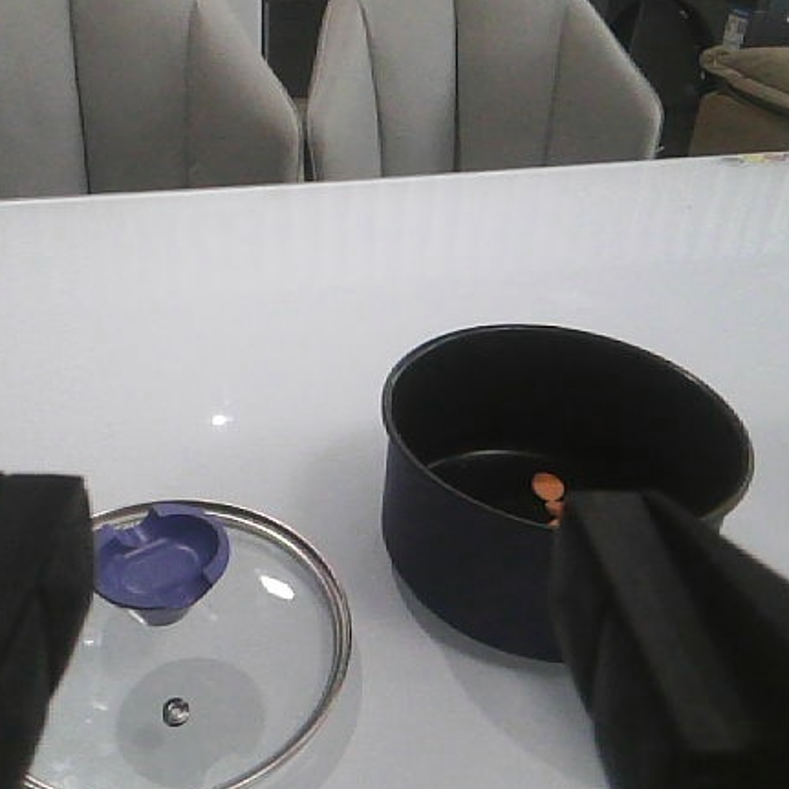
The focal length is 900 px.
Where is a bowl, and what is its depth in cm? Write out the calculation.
Pixel: (493, 405)
Opposite edges: (401, 575), (660, 357)
Span in the image = √((660 − 401)² + (575 − 357)²) = 339 px
Real span ≈ 17.9 cm
Distance from the camera = focal length × real span / span in the image = 900 × 17.9 / 339 = 47.5 cm
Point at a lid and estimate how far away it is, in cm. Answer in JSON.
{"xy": [194, 685], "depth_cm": 40.2}
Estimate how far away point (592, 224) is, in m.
0.87
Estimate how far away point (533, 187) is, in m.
0.94
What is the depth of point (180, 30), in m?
1.08
